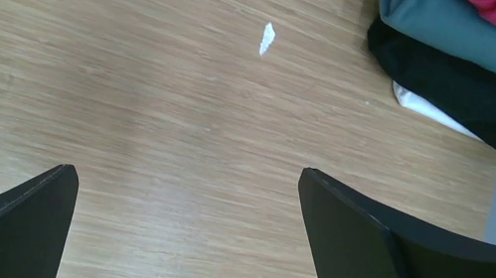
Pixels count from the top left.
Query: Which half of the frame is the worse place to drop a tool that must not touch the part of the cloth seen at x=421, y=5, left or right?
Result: right
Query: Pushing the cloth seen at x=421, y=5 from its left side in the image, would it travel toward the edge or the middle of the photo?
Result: the edge
